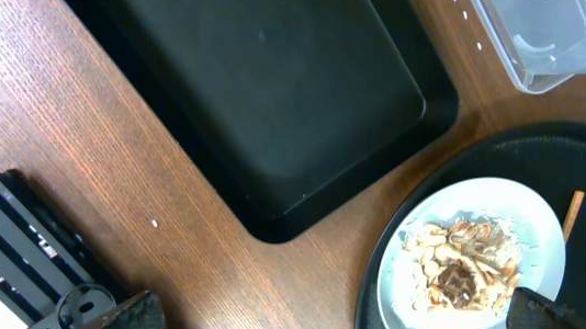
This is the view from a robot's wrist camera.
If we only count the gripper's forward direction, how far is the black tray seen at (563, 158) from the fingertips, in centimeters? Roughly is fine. Approx. 25 cm.
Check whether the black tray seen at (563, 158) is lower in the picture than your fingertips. No.
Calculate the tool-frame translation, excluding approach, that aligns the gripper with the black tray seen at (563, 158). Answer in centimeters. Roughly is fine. It's 22 cm right and 6 cm down in the gripper's frame.
